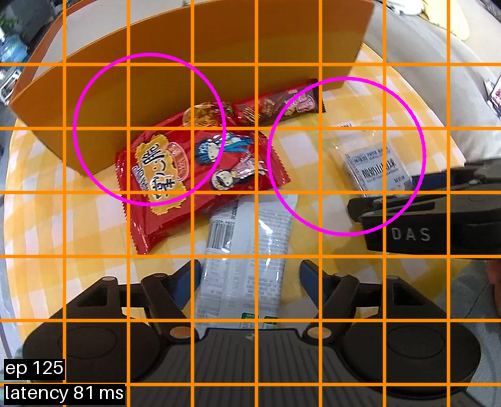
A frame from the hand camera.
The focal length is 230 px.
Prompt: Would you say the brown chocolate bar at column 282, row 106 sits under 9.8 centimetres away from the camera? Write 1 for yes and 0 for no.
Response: 0

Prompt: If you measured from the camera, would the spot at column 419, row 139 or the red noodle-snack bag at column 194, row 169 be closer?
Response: red noodle-snack bag at column 194, row 169

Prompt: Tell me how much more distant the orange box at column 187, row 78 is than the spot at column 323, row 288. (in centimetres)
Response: 3.7

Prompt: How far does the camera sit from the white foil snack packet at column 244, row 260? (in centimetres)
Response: 15.5

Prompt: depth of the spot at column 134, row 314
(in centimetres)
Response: 14.2

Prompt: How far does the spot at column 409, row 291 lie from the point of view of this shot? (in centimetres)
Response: 7.4

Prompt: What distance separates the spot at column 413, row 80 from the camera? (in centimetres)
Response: 33.9

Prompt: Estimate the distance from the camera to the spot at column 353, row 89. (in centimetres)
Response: 22.7

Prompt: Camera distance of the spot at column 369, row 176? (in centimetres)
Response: 17.1

